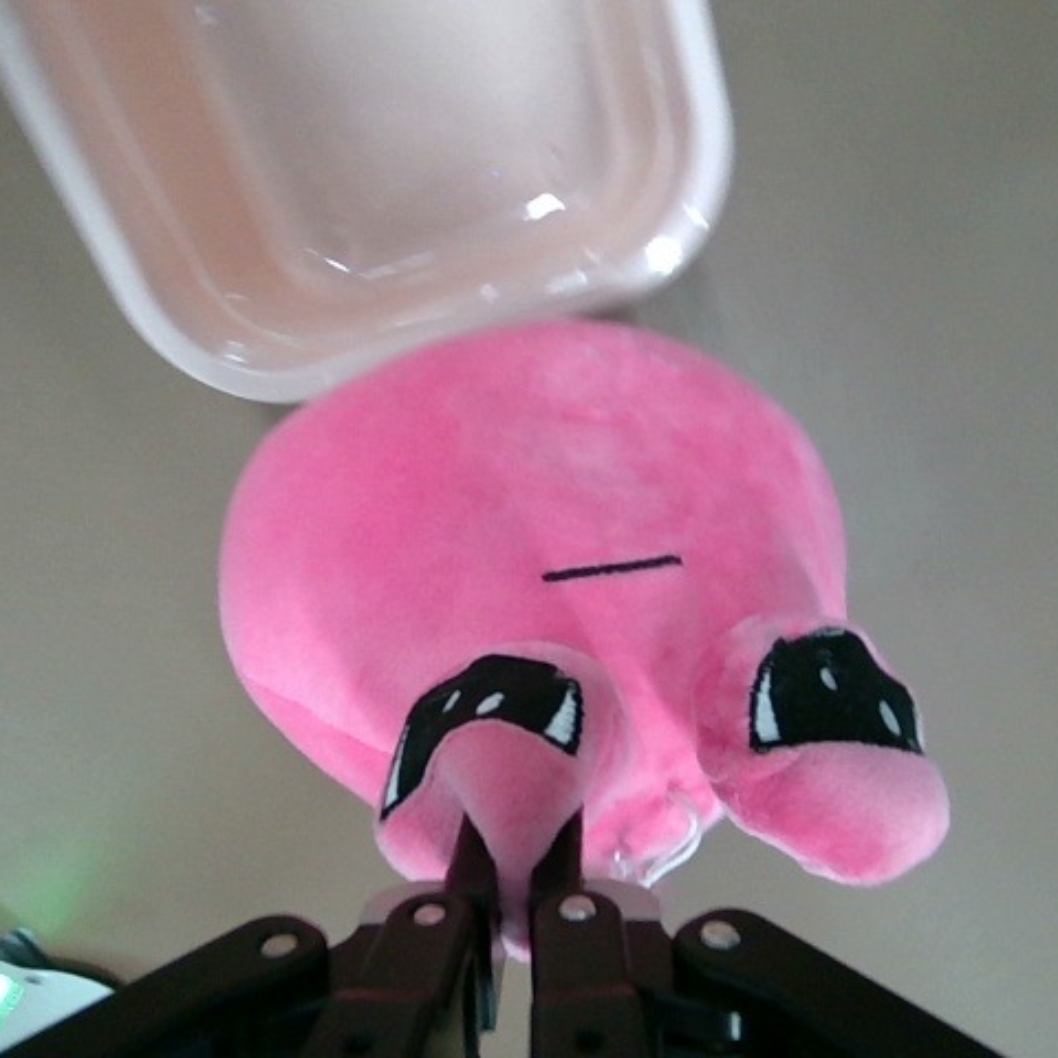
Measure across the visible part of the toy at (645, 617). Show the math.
Actual span ≈ 15.5 cm
Edges: (300, 747), (843, 544)
Span in the image = sqrt((843 - 300)^2 + (747 - 544)^2) = 580 px
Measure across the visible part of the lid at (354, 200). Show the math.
Actual span ≈ 23.7 cm
Edges: (65, 200), (719, 200)
Span in the image = 719 - 65 = 654 px
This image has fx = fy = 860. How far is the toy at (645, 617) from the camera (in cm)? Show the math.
Depth = focal length * actual span / span in the image = 860 * 15.5 / 580 = 23.0 cm
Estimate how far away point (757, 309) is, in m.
0.467
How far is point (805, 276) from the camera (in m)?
0.462
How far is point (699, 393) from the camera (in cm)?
24.7
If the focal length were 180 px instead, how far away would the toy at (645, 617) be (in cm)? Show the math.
Depth = focal length * actual span / span in the image = 180 * 15.5 / 580 = 4.8 cm
